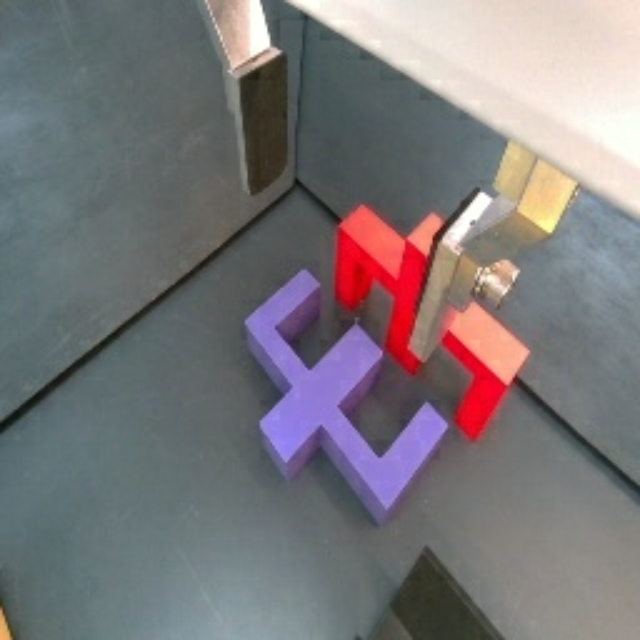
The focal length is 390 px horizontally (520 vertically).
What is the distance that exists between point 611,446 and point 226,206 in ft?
1.196

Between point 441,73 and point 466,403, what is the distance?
25.5 cm

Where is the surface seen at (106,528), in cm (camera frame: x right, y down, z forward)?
(-14.7, 11.0, 27.6)

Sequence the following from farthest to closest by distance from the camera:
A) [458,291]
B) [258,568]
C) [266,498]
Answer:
[266,498]
[258,568]
[458,291]

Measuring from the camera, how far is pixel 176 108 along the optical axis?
0.359 m

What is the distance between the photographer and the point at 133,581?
261mm

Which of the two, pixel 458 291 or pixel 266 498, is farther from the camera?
pixel 266 498

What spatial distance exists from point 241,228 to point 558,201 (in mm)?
355

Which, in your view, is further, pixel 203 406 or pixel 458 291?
pixel 203 406

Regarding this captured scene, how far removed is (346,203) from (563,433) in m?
0.253

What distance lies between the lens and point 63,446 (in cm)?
30.4

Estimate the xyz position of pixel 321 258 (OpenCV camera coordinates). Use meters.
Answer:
(0.009, -0.048, 0.396)

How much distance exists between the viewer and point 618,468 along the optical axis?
0.298 meters

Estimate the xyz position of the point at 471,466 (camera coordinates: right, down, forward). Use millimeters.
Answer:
(122, 83, 299)

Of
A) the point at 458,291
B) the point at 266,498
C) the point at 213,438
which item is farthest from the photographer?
the point at 213,438

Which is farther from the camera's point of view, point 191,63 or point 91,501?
point 191,63

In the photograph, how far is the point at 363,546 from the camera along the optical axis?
0.272 m

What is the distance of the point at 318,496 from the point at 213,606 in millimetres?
88

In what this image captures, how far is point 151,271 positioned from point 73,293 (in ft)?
0.209

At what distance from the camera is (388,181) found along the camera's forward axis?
38.8cm

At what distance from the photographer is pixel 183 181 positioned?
1.209 ft

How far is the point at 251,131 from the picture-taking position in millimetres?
160

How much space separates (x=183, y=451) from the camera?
303 mm
